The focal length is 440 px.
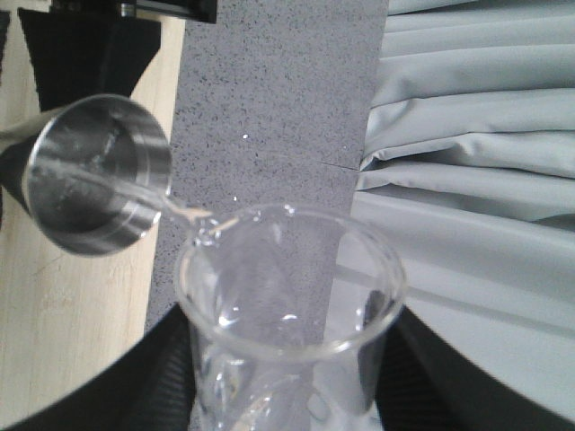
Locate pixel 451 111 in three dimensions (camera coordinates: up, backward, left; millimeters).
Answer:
(109, -512, -186)

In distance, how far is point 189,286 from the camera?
0.102 metres

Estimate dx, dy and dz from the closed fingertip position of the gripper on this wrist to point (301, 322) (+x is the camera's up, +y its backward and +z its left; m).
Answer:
(-0.002, -0.012, -0.002)

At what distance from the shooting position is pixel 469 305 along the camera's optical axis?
538 mm

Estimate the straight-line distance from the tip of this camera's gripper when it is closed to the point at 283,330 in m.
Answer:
0.012

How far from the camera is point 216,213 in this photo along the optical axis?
0.388 metres

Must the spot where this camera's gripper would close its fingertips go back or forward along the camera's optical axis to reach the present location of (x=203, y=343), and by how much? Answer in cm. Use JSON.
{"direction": "back", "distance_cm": 2.8}

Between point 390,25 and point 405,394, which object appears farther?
point 390,25

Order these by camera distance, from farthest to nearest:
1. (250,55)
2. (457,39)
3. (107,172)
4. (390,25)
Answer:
(390,25), (457,39), (250,55), (107,172)

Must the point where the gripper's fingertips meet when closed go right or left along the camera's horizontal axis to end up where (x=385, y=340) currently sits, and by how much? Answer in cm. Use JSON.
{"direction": "right", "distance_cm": 2.1}

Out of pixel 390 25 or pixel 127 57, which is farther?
pixel 390 25

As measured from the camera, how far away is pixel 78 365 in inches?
11.29

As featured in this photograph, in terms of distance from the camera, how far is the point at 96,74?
0.141 metres

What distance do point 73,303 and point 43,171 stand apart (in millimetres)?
183

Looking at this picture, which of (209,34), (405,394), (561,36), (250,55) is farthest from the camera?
(561,36)

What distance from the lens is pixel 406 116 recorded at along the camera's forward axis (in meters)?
0.553

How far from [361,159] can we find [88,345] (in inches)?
15.88

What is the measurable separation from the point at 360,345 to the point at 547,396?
1.642 ft

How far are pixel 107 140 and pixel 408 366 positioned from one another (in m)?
0.105

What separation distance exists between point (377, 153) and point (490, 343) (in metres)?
0.263

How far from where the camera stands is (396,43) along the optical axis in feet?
1.848

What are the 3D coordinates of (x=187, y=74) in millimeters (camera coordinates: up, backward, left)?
(100, -336, 79)

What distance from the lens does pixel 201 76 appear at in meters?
0.348

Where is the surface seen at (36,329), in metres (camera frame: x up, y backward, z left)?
(-0.073, -0.261, 0.150)

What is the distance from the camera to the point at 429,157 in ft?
1.728

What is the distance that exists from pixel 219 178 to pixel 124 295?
0.128m
